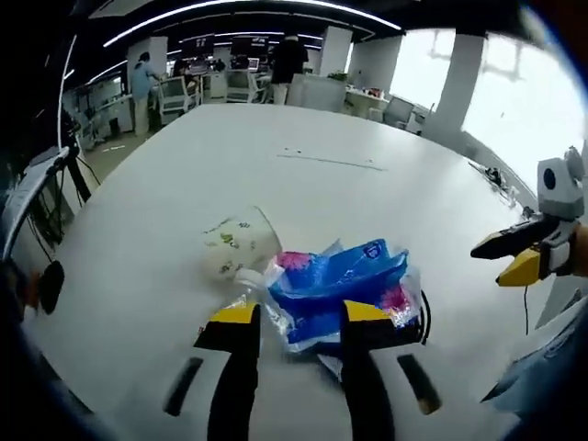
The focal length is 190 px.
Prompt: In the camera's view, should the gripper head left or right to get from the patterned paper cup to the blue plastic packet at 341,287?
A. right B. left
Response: A. right

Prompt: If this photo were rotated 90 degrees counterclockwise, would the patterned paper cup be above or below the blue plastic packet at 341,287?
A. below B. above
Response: A. below

